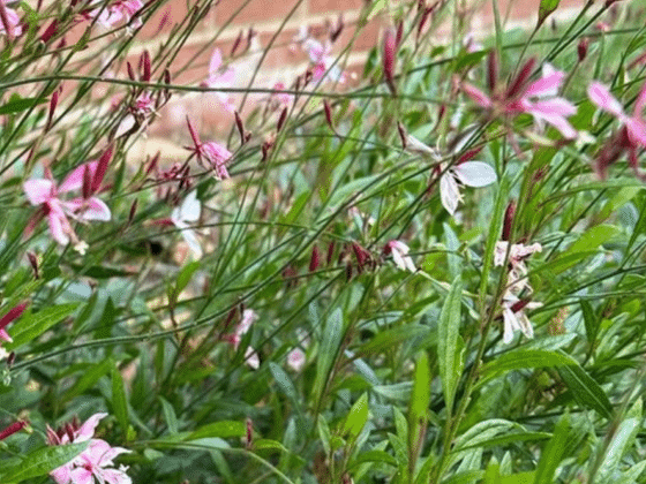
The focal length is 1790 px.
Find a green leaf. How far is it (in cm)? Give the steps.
Location: (450, 341)
Edge pixels: (448, 411), (457, 278)
Span in pixels = sqrt((457 - 448)^2 + (411 - 278)^2) = 133 px
Actual span ≈ 4.9 cm
Distance from the camera = focal length * actual span / span in pixels = 1790 * 4.9 / 133 = 65.9 cm
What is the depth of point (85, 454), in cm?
65.9
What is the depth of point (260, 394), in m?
0.82
